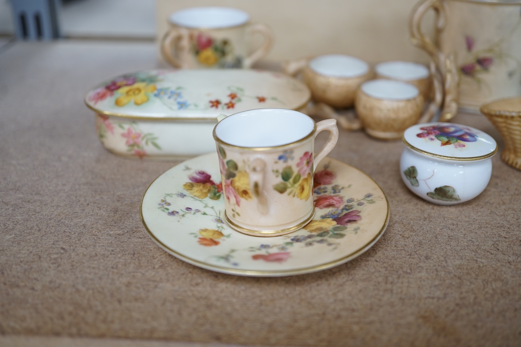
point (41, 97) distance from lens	48.5 centimetres.
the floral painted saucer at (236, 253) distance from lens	29.2 centimetres.
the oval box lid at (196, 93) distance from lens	37.6 centimetres.
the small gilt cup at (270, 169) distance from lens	29.5 centimetres.
